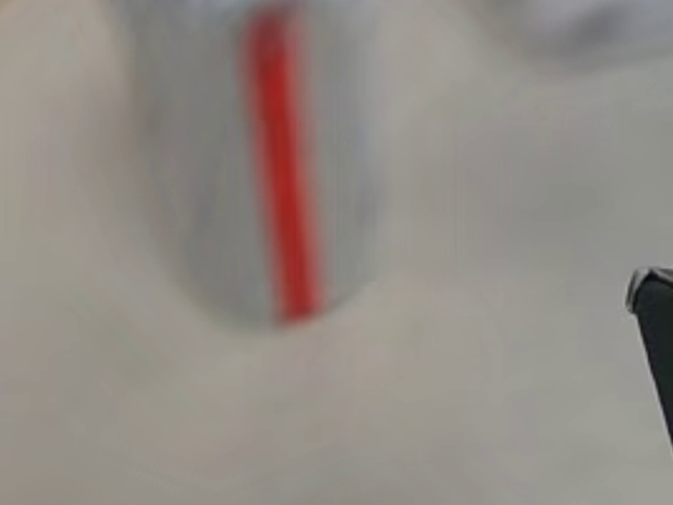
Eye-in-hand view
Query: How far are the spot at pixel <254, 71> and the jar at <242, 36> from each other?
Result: about 8 mm
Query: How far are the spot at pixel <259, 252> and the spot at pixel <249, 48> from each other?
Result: about 50 mm
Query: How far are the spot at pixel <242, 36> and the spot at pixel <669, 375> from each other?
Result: about 93 mm
